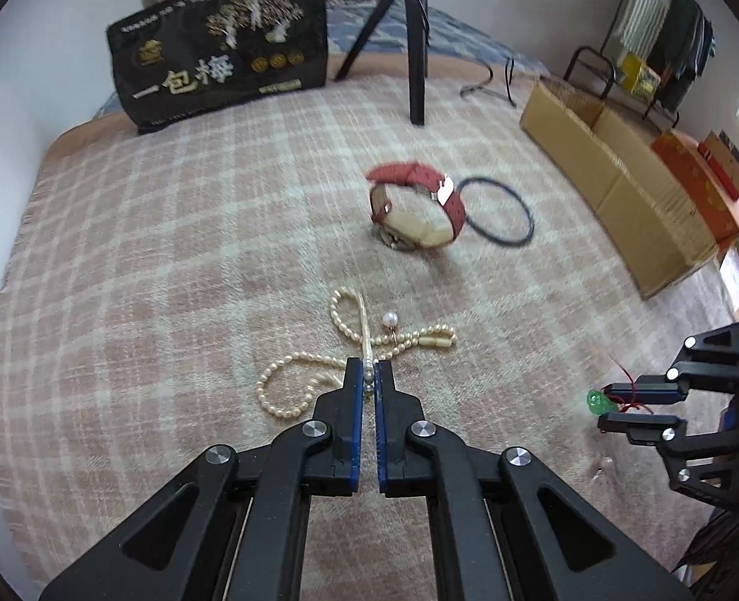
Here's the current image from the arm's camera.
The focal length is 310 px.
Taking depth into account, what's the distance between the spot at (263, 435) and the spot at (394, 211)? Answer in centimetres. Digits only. 15.6
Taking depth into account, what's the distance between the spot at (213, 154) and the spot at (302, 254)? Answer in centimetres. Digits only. 14.2
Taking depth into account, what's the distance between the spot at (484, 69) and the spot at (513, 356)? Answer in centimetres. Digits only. 48.7
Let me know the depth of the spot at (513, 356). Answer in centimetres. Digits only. 16.8
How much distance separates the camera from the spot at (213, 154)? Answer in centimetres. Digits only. 22.2
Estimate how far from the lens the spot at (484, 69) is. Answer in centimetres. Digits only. 38.4
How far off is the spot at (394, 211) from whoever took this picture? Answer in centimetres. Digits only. 19.8
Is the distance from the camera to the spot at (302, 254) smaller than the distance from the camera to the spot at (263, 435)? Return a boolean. False
